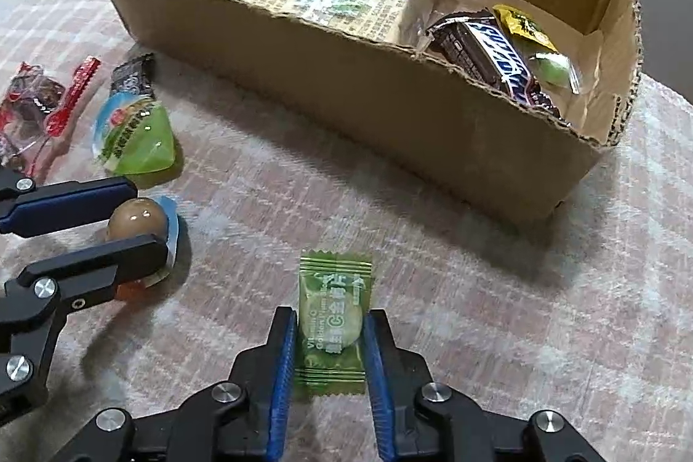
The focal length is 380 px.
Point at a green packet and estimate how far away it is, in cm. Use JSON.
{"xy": [335, 283], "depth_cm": 12.9}
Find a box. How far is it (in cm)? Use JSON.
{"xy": [502, 155], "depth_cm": 10.6}
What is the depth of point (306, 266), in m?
0.13
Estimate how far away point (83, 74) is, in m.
0.18
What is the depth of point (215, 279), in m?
0.14
